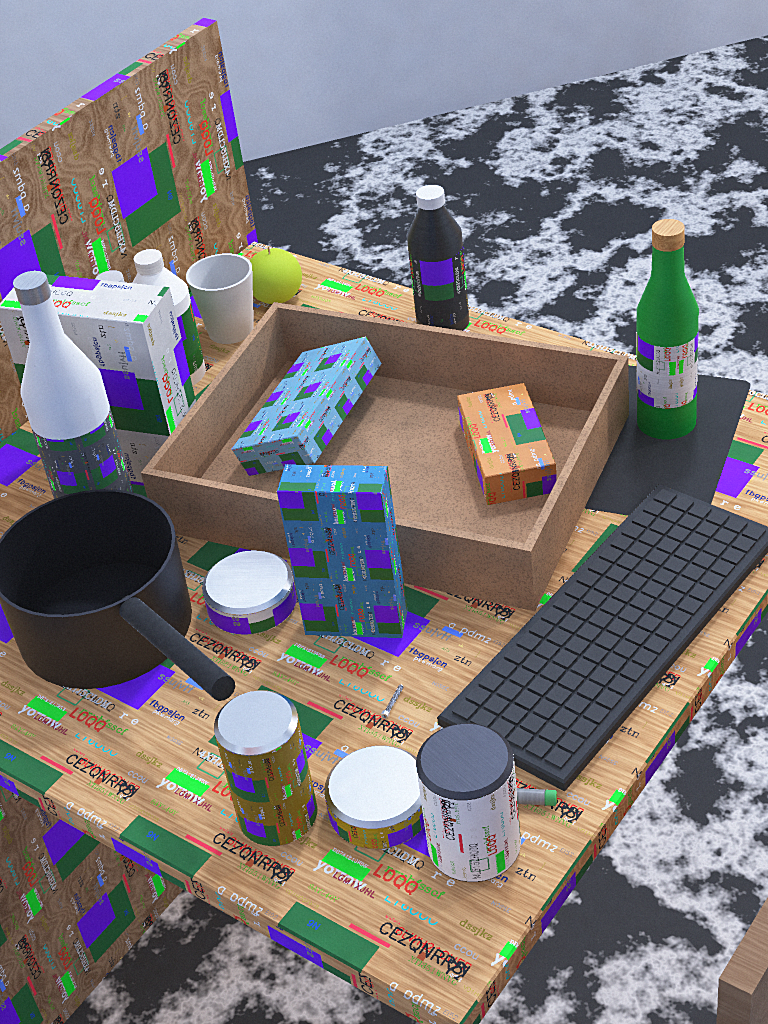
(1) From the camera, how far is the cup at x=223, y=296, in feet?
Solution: about 6ft
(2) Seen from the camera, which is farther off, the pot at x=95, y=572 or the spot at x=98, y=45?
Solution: the spot at x=98, y=45
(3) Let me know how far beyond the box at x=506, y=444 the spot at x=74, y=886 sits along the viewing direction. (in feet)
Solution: about 2ft
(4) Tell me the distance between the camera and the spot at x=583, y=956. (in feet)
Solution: about 7ft
